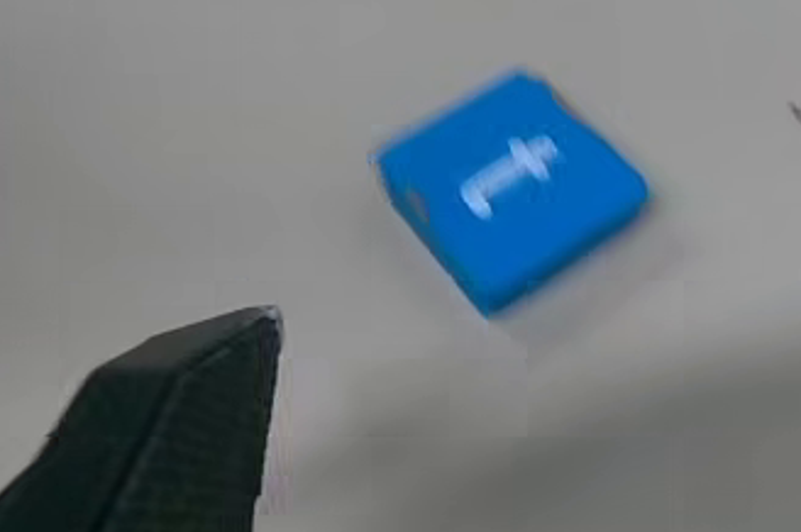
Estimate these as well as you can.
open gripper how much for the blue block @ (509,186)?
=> 0.03 metres
